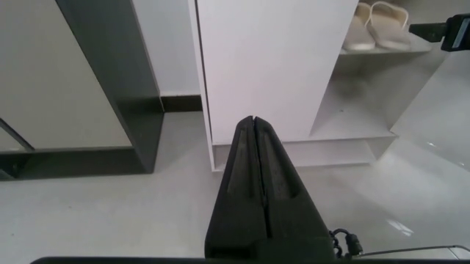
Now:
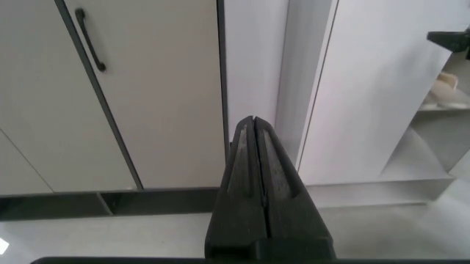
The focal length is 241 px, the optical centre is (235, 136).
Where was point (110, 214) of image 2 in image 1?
[11, 178]
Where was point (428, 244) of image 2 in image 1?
[360, 207]
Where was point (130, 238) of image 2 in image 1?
[34, 204]
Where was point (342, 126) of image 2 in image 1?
[248, 71]
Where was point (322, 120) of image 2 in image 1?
[219, 62]
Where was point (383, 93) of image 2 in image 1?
[290, 23]
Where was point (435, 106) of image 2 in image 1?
[372, 47]
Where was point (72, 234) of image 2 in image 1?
out of view
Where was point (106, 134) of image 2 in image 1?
out of view
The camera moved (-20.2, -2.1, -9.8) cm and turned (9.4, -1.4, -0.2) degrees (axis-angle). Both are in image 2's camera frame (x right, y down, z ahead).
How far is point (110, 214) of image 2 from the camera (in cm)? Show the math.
In image 1: (11, 178)
Lens distortion: small
Without the rotation = (11, 178) rotated by (-9.4, 1.4, 0.2) degrees = (12, 218)
Disparity in x = 12 - 110 = -98 px
Pixels from centre = 12 - 235 = -223 px
Depth = (focal length · move right - pixels from centre · move ahead) / disparity = (241 · (-20.2) - (-223) · (-9.8)) / (-98) = (-4868.2 - 2185.4) / (-98) = -7053.6 / (-98) = 72.0 cm
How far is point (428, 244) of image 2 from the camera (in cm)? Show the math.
In image 1: (360, 207)
Lens distortion: small
Without the rotation = (360, 207) rotated by (-9.4, 1.4, 0.2) degrees = (376, 254)
Disparity in x = 376 - 428 = -52 px
Pixels from centre = 376 - 235 = 141 px
Depth = (focal length · move right - pixels from centre · move ahead) / disparity = (241 · (-20.2) - 141 · (-9.8)) / (-52) = (-4868.2 - (-1381.8)) / (-52) = -3486.4 / (-52) = 67.0 cm
